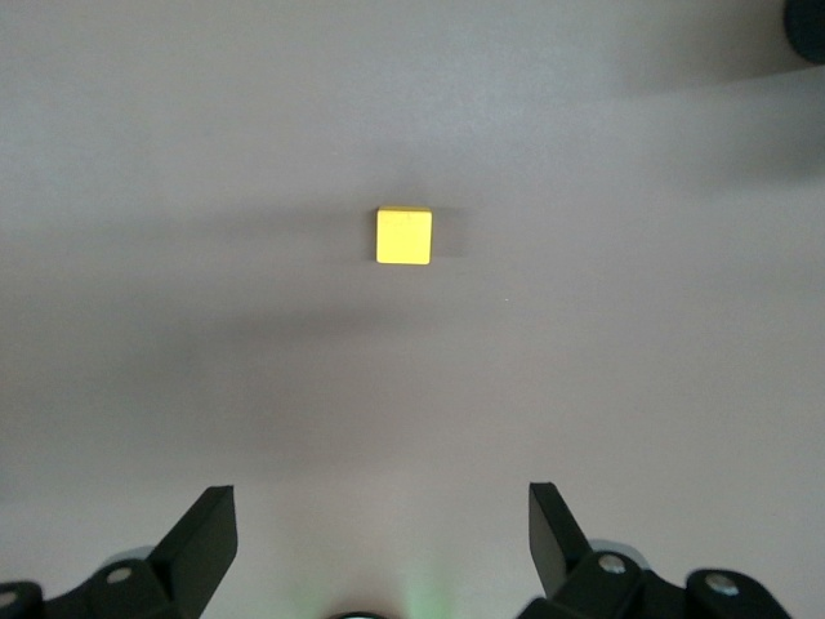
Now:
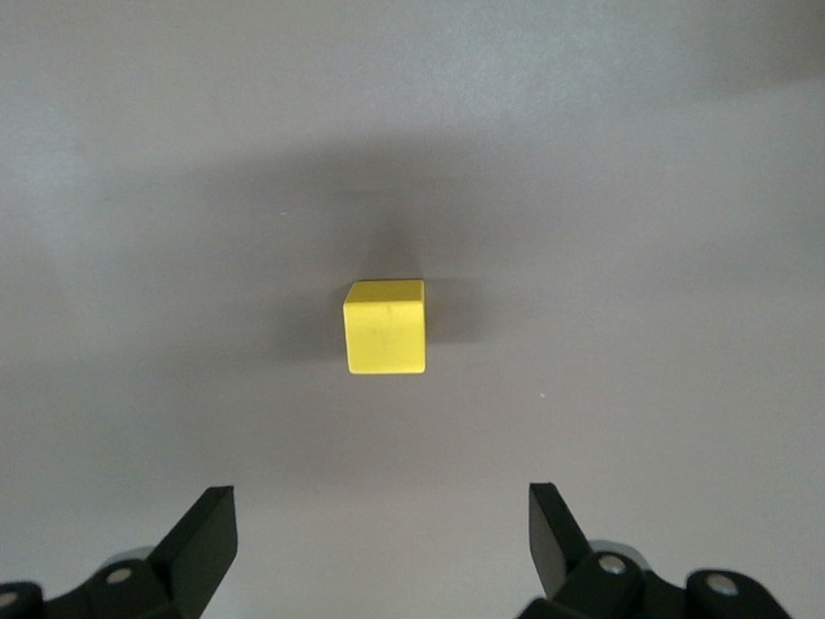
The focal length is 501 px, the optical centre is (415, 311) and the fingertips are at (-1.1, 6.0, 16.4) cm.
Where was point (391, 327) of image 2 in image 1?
[409, 228]
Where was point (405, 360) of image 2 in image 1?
[416, 253]
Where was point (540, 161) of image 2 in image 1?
[512, 130]
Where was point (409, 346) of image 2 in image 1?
[420, 242]
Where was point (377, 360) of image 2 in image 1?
[396, 252]
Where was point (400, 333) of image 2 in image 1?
[414, 232]
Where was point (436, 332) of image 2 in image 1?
[436, 243]
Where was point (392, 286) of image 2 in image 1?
[408, 207]
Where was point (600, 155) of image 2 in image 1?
[550, 128]
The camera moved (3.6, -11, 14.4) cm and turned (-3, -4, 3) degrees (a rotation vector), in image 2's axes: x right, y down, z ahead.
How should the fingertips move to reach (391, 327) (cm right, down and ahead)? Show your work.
Match in image 1: (409, 228)
Lens distortion: small
Corrected for the turn = (409, 228) rotated by (3, 4, -3) degrees = (439, 200)
Parallax in y = 200 - 327 = -127 px
Pixels from centre = 200 - 311 = -111 px
Depth = (focal length * move down - pixels from centre * move ahead) / parallax = (501 * (-11) - (-111) * 14.4) / (-127) = (-5511 - (-1598.4)) / (-127) = -3912.6 / (-127) = 30.8 cm
Right of the camera = (x - centre x) * depth / focal length = (391 - 415) * 30.8 / 501 = -1.5 cm
Down from the camera = (y - centre y) * depth / focal length = (327 - 311) * 30.8 / 501 = 1.0 cm
From the fingertips = (right, down, depth) - fingertips = (-1.5, 1.0, 30.8) - (-1.1, 6.0, 16.4) = (-0.4, -5.0, 14.4) cm
Is that point where the fingertips would close? no
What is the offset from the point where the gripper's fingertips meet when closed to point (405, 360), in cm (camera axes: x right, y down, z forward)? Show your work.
Match in image 1: (416, 253)
Lens distortion: small
Corrected for the turn = (416, 253) rotated by (3, 4, -3) degrees = (447, 225)
Parallax in y = 225 - 360 = -135 px
Pixels from centre = 225 - 311 = -86 px
Depth = (focal length * move down - pixels from centre * move ahead) / parallax = (501 * (-11) - (-86) * 14.4) / (-135) = (-5511 - (-1238.4)) / (-135) = -4272.6 / (-135) = 31.6 cm
Right of the camera = (x - centre x) * depth / focal length = (405 - 415) * 31.6 / 501 = -0.6 cm
Down from the camera = (y - centre y) * depth / focal length = (360 - 311) * 31.6 / 501 = 3.1 cm
From the fingertips = (right, down, depth) - fingertips = (-0.6, 3.1, 31.6) - (-1.1, 6.0, 16.4) = (0.5, -2.9, 15.2) cm
Is that point where the fingertips would close? no
